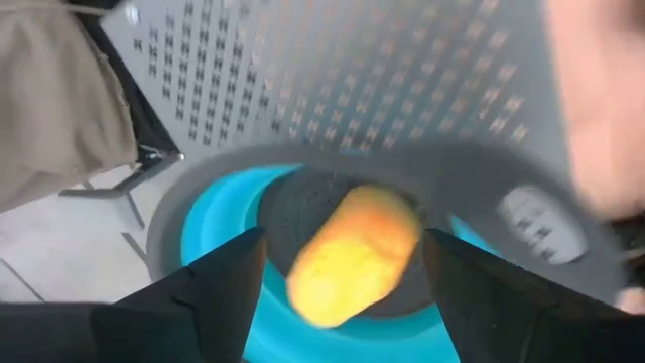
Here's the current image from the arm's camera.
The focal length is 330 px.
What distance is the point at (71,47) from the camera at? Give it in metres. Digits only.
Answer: 0.501
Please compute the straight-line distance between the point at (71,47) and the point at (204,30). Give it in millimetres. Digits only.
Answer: 465
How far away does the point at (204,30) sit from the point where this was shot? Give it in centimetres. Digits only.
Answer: 18.7
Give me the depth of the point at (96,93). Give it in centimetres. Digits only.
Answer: 52.4
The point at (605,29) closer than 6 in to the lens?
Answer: No.
